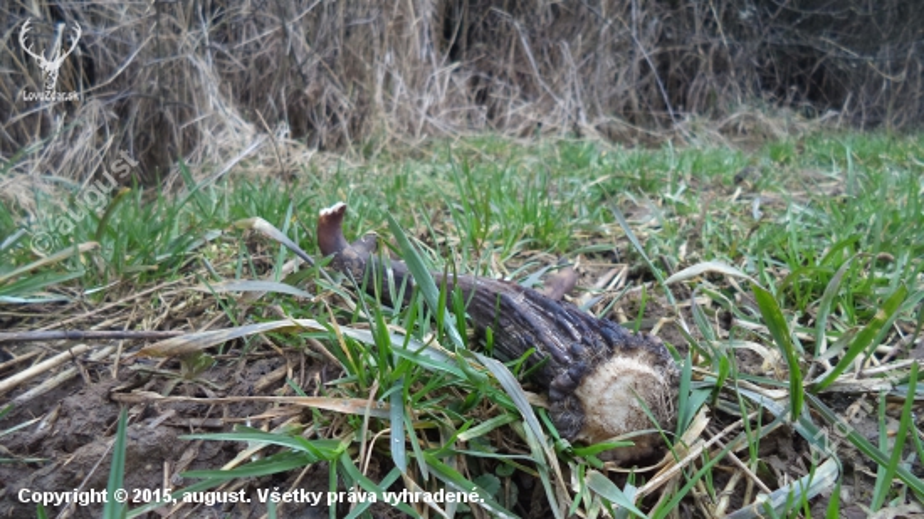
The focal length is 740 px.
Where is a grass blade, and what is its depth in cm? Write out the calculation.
Location: (783, 345)
Opposite edges: (761, 288), (800, 414)
Size in pixels = √((800 − 761)² + (414 − 288)²) = 132 px
Real size ≈ 7.0 cm
Depth = focal length × real size / size in pixels = 740 × 7.0 / 132 = 39.2 cm
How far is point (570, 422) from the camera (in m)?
0.378
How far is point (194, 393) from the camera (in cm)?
43.4
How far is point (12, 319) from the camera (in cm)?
52.1
